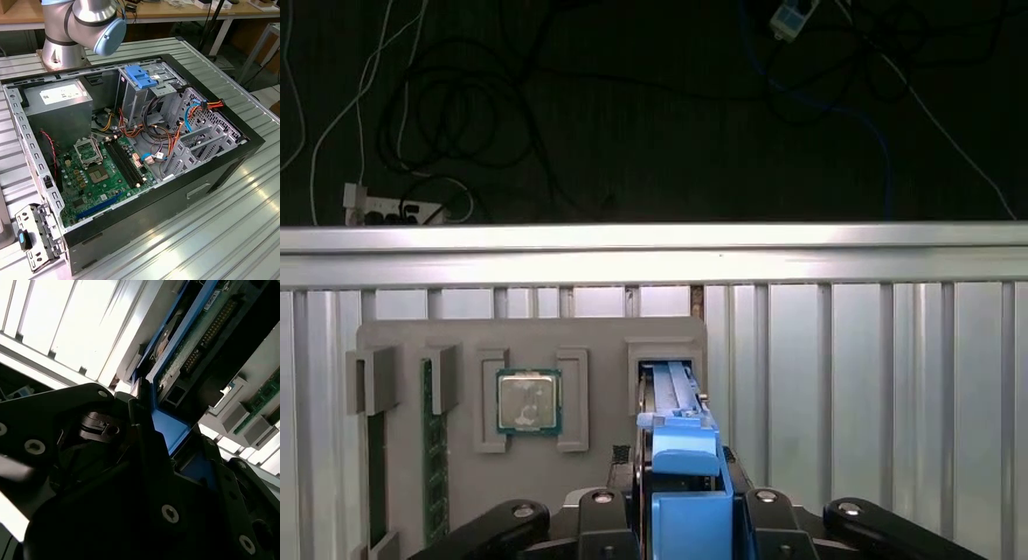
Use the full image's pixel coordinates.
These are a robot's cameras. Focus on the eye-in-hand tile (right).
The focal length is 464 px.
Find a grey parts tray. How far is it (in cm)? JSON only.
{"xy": [598, 332], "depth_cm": 27.2}
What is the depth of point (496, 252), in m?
0.279
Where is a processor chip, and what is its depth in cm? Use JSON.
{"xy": [529, 401], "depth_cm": 25.8}
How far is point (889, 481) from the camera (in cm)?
29.0
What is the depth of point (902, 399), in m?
0.290
